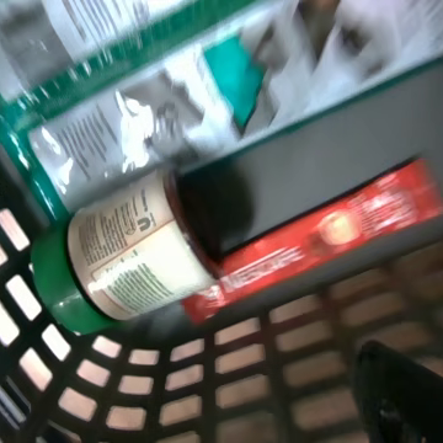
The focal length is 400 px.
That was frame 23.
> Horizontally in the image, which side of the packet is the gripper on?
left
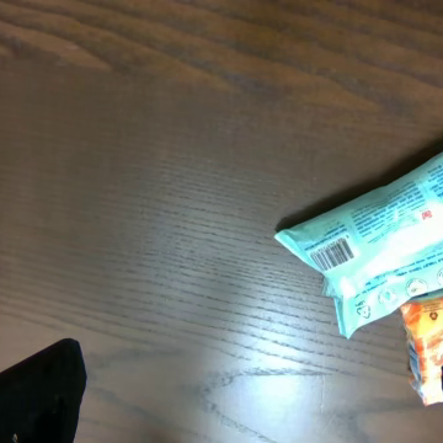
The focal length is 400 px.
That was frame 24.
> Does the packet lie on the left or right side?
right
